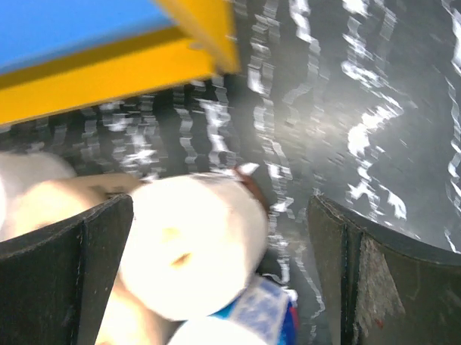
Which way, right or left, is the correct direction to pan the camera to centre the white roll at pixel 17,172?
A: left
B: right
A
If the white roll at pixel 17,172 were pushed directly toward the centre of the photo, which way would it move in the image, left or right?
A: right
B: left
A
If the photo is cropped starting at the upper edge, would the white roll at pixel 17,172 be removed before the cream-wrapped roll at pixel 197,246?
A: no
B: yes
B
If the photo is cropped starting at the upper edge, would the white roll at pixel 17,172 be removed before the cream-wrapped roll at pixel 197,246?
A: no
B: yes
B
